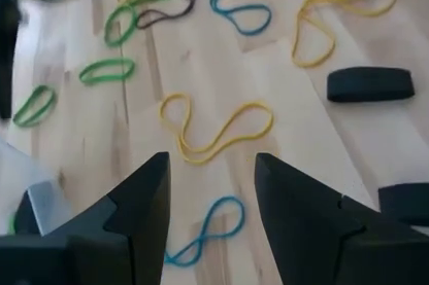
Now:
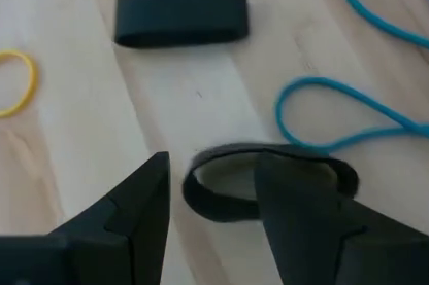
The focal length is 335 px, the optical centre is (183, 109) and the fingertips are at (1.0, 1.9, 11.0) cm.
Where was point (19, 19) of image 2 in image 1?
[257, 86]
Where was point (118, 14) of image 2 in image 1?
[328, 84]
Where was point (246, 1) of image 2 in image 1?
[411, 76]
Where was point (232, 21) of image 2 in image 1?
[404, 87]
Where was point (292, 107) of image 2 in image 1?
out of view
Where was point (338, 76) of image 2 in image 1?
out of view
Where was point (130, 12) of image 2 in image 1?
[336, 83]
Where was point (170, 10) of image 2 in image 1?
[365, 81]
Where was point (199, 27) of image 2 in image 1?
[384, 89]
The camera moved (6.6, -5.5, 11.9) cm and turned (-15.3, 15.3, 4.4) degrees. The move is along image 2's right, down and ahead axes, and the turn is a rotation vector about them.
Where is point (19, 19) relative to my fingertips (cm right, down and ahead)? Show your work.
In image 1: (257, 86)
Lens distortion: small
Corrected for the turn = (257, 86) rotated by (15.3, -15.3, -4.4) degrees = (162, -9)
Shift in x = 162 - 19 = 143 px
Pixels from centre = 162 - 183 = -21 px
Depth = (focal length × move right - pixels from centre × move ahead) / shift = (335 × 6.6 - (-21) × 11.9) / 143 = (2211 - (-249.9)) / 143 = 2460.9 / 143 = 17.2 cm
Right of the camera = (x - centre x) × depth / focal length = (19 - 183) × 17.2 / 335 = -8.4 cm
Down from the camera = (y - centre y) × depth / focal length = (19 - 109) × 17.2 / 335 = -4.6 cm
Offset = (right, down, depth) - fingertips = (-8.4, -4.6, 17.2) - (1.0, 1.9, 11.0) = (-9.4, -6.5, 6.2) cm
Is that point where the fingertips would close? no
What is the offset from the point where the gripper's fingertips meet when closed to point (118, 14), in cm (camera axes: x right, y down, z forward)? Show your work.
In image 1: (328, 84)
Lens distortion: small
Corrected for the turn = (328, 84) rotated by (15.3, -15.3, -4.4) degrees = (230, -13)
Shift in x = 230 - 118 = 112 px
Pixels from centre = 230 - 183 = 47 px
Depth = (focal length × move right - pixels from centre × move ahead) / shift = (335 × 6.6 - 47 × 11.9) / 112 = (2211 - 559.3) / 112 = 1651.7 / 112 = 14.7 cm
Right of the camera = (x - centre x) × depth / focal length = (118 - 183) × 14.7 / 335 = -2.9 cm
Down from the camera = (y - centre y) × depth / focal length = (14 - 109) × 14.7 / 335 = -4.2 cm
Offset = (right, down, depth) - fingertips = (-2.9, -4.2, 14.7) - (1.0, 1.9, 11.0) = (-3.9, -6.1, 3.7) cm
Is that point where the fingertips would close? no
